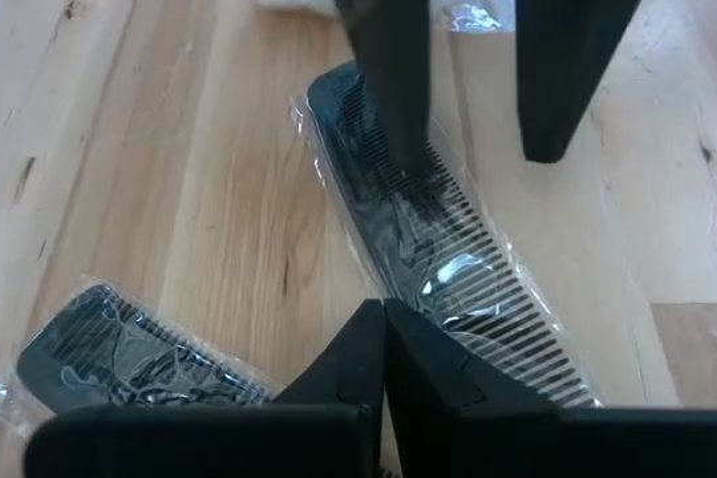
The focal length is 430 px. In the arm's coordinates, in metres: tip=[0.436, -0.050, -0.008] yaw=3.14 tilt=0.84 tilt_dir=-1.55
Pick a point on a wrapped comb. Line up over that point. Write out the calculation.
Wrapped comb: pixel (437, 252)
Going straight down, the gripper lands at: (387, 321)
Error right in the image ~ 0.014 m
Error up in the image ~ 0.018 m
Image right, in the arm's axes = (cos(yaw), sin(yaw)) = (cos(3.14), sin(3.14)) = (-1.000, 0.002)
Image up, in the arm's axes = (-sin(yaw), cos(yaw)) = (-0.002, -1.000)
Move = error right * image right + error up * image up = 0.014 * (-1.000, 0.002) + 0.018 * (-0.002, -1.000) = (-0.014, -0.018) m
Goal = tip + move = (0.436, -0.050) + (-0.014, -0.018) = (0.422, -0.068) m
Distance to move = sqrt((-0.014)**2 + (-0.018)**2) = 0.023 m
Already lined up (within 0.02 m)? 0.023 >= 0.02, so no
